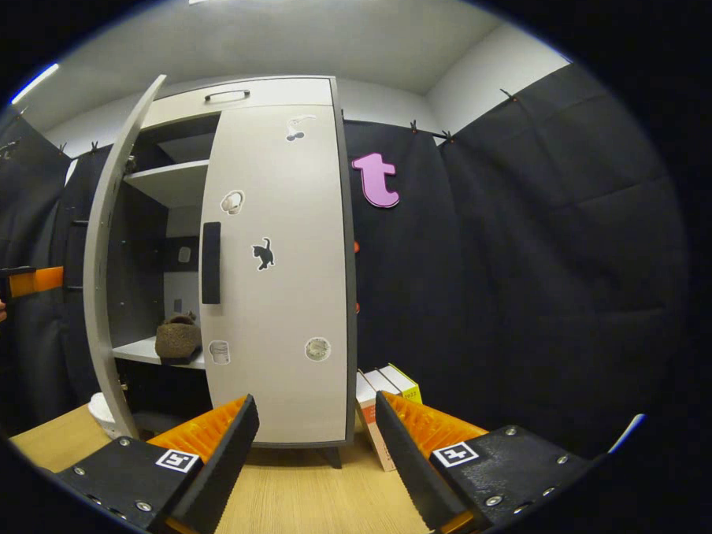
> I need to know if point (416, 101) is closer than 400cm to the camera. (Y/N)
Y.
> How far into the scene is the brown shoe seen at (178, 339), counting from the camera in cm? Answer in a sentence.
The camera is separated from the brown shoe seen at (178, 339) by 33.7cm.
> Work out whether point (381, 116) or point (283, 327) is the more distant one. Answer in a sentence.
As for point (381, 116) and point (283, 327), the farther away is point (381, 116).
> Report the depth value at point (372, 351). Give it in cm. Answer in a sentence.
The camera sees point (372, 351) at a depth of 87.8cm.
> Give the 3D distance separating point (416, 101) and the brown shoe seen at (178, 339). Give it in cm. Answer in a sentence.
The brown shoe seen at (178, 339) lies at a distance from point (416, 101) of about 227.4cm.
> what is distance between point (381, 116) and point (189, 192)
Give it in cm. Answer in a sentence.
The distance separating point (381, 116) and point (189, 192) is roughly 150.9cm.
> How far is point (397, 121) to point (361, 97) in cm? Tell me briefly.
Straight-line distance, point (397, 121) to point (361, 97): 35.9cm.
